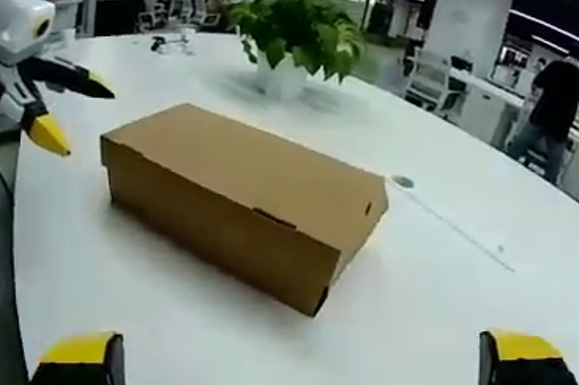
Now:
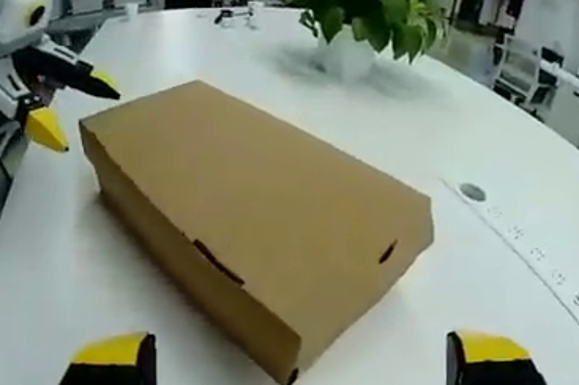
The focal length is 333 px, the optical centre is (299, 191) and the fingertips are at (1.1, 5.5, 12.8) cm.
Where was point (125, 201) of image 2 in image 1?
[154, 196]
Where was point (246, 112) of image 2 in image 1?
[234, 125]
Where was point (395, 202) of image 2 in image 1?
[360, 181]
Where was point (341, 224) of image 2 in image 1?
[336, 194]
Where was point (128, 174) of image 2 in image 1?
[165, 167]
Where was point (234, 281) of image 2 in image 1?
[288, 231]
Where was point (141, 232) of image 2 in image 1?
[166, 225]
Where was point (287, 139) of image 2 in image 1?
[271, 142]
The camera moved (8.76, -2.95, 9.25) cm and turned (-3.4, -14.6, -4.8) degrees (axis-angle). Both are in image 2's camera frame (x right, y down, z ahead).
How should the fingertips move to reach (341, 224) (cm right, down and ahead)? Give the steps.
Same point in image 1: (336, 194)
Lens distortion: small
Corrected for the turn = (336, 194) rotated by (3.4, 14.6, 4.8) degrees = (427, 181)
Disparity in x = 427 - 341 = 86 px
Pixels from centre = 427 - 299 = 128 px
Depth = (focal length * move right - pixels from centre * move ahead) / disparity = (333 * 8.76 - 128 * 9.25) / 86 = (2917.08 - 1184) / 86 = 1733.08 / 86 = 20.2 cm
Right of the camera = (x - centre x) * depth / focal length = (341 - 299) * 20.2 / 333 = 2.5 cm
Down from the camera = (y - centre y) * depth / focal length = (224 - 191) * 20.2 / 333 = 2.0 cm
Offset = (right, down, depth) - fingertips = (2.5, 2.0, 20.2) - (1.1, 5.5, 12.8) = (1.4, -3.5, 7.4) cm
Between the fingers? no
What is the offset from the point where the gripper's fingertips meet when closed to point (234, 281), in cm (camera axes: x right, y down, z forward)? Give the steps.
Same point in image 1: (288, 231)
Lens distortion: small
Corrected for the turn = (288, 231) rotated by (3.4, 14.6, 4.8) degrees = (371, 214)
Disparity in x = 371 - 234 = 137 px
Pixels from centre = 371 - 299 = 72 px
Depth = (focal length * move right - pixels from centre * move ahead) / disparity = (333 * 8.76 - 72 * 9.25) / 137 = (2917.08 - 666) / 137 = 2251.08 / 137 = 16.4 cm
Right of the camera ≈ -3.3 cm
Down from the camera ≈ 4.6 cm
Offset = (right, down, depth) - fingertips = (-3.3, 4.6, 16.4) - (1.1, 5.5, 12.8) = (-4.4, -0.9, 3.6) cm
Between the fingers? no
